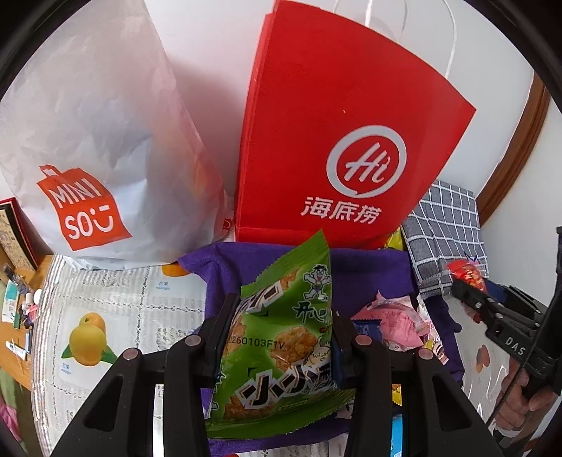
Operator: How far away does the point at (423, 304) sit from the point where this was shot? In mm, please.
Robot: 233 mm
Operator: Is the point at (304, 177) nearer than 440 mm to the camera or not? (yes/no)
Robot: yes
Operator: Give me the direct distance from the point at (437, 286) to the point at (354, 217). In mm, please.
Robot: 171 mm
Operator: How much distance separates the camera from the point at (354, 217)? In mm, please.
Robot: 240 mm
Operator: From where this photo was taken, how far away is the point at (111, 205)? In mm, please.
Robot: 136 mm
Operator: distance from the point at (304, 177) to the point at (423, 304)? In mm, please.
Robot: 227 mm
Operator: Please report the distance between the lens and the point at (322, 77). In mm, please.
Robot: 114 mm
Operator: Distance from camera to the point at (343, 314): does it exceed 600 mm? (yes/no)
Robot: no
